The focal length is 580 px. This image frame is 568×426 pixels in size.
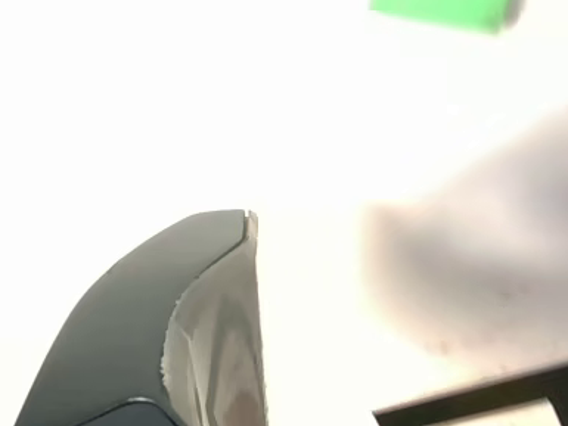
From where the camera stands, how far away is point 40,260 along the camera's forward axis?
11.73 inches

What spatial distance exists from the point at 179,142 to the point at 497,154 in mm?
132

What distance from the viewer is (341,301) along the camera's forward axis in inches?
10.40

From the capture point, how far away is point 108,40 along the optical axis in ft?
0.815

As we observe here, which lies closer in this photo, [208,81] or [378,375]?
[208,81]

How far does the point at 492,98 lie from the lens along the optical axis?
0.221 m

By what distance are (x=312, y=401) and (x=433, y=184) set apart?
5.00 inches

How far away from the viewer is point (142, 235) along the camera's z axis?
0.278 meters

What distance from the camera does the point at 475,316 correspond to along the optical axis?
9.89 inches

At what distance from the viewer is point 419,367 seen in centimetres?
26.6

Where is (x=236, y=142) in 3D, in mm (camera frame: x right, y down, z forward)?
(-20, -30, 251)

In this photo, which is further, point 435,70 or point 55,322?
point 55,322

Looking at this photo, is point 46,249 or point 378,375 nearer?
point 378,375

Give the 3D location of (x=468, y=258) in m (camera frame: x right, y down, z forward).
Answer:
(0.077, 0.019, 0.243)

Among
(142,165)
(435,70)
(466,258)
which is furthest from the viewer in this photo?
(142,165)

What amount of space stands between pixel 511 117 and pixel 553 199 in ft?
0.121

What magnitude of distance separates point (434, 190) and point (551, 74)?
5.8cm

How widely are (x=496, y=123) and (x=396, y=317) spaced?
93mm

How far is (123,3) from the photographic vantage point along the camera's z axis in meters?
0.241

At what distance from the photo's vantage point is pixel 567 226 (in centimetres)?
23.0

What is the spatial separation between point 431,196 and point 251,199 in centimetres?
7.7

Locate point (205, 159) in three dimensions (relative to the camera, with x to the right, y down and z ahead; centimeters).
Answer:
(-3.5, -2.3, 25.7)

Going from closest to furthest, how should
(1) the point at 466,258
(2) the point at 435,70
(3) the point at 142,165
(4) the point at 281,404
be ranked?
(2) the point at 435,70 → (1) the point at 466,258 → (3) the point at 142,165 → (4) the point at 281,404
